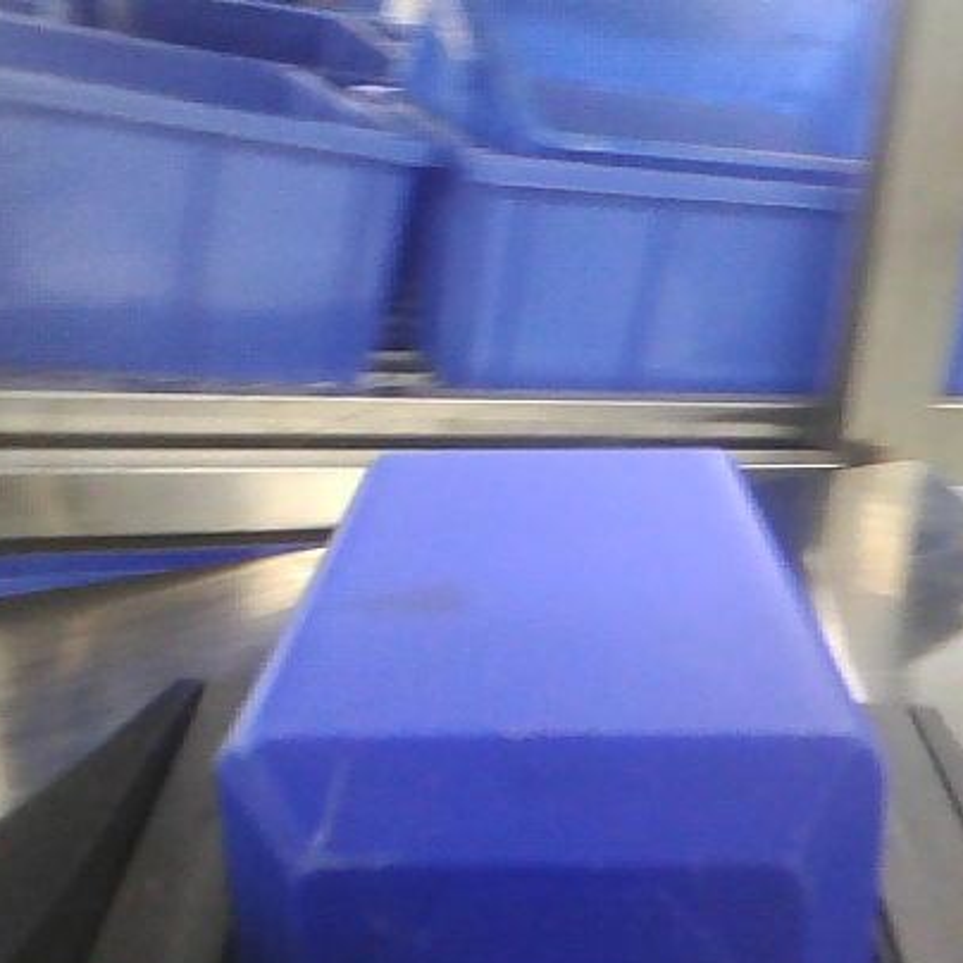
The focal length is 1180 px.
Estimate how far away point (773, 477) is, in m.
0.81
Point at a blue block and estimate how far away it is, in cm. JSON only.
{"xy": [549, 780], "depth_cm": 7.6}
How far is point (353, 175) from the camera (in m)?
0.75
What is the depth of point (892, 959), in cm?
8.0
